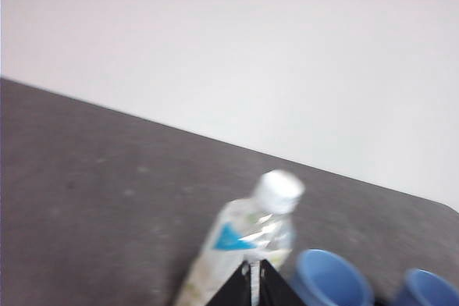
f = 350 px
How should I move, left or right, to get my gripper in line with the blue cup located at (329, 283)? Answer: The blue cup located at (329, 283)? right.
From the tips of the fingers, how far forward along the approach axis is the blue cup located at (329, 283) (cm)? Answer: About 23.9 centimetres, forward only.
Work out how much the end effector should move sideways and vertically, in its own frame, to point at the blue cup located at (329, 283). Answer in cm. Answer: The gripper should go 8.3 centimetres to the right and 17.8 centimetres down.
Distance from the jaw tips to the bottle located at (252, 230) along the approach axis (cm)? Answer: Around 12.8 centimetres to go.
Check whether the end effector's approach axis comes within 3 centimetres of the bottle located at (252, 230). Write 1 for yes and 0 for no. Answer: 0
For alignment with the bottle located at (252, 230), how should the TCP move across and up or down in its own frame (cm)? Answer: Aligning the claw with the bottle located at (252, 230) in gripper coordinates takes 0.3 centimetres to the left and 5.1 centimetres down.
